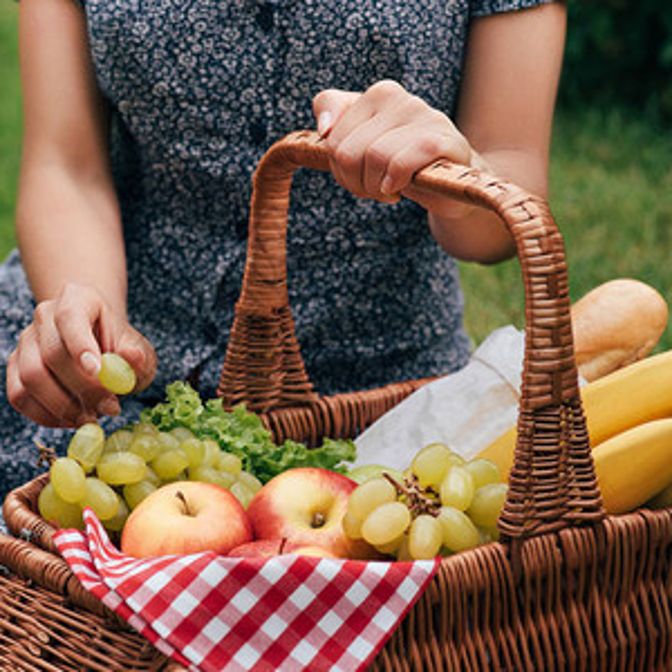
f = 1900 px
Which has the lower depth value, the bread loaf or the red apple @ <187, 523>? The red apple is closer.
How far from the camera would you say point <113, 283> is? It's 1.40 m away.
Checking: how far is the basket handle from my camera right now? I'd say 1.06 m.
